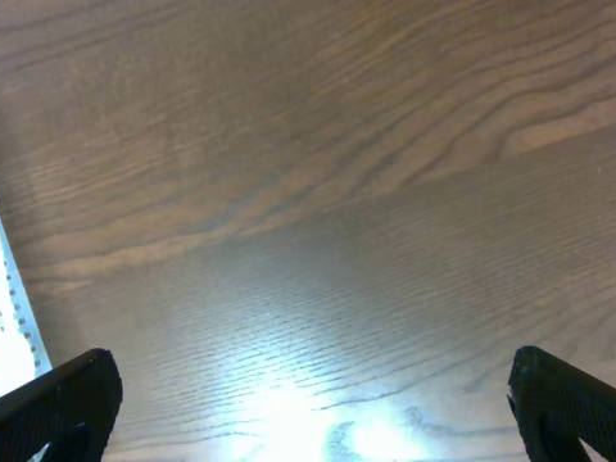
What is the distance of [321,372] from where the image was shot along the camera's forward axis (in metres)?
0.359

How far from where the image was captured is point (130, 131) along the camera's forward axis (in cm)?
35.5

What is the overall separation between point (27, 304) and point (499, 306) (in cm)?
41.6

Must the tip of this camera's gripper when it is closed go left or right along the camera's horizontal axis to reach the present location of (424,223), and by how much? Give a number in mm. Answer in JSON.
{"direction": "right", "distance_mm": 94}

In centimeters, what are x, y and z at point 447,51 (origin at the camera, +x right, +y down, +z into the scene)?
(10.8, -13.8, 32.0)

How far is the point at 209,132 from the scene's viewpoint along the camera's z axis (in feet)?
1.140

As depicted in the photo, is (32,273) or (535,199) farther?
(32,273)

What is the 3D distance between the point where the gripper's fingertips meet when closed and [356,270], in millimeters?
254

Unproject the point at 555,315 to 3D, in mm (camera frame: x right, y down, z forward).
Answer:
(198, 67, 332)

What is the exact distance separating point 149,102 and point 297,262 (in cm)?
18.4

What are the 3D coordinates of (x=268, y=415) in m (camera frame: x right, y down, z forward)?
(-0.035, 0.163, 0.369)

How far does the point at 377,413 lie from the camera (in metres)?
0.357

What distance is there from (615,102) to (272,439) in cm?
39.1

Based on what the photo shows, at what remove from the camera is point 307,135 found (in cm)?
33.9

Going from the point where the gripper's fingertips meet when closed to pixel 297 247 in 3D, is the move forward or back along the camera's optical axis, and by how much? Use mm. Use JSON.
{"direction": "forward", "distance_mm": 254}

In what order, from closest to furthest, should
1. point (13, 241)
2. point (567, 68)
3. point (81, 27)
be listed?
point (567, 68) < point (81, 27) < point (13, 241)

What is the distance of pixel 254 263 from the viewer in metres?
0.355

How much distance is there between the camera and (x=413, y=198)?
1.098ft

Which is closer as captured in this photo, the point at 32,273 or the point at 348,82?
the point at 348,82

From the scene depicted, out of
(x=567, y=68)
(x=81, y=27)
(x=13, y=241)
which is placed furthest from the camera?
(x=13, y=241)

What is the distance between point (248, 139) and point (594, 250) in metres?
0.289

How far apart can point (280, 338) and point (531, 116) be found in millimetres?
270

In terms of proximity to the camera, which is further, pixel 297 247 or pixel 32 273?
pixel 32 273

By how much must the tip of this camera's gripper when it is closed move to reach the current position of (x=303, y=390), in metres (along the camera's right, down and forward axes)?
(-0.003, 0.105, 0.267)

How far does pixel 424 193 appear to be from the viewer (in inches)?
13.12

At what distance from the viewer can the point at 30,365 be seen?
1.193 feet

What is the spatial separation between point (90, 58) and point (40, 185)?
0.397 feet
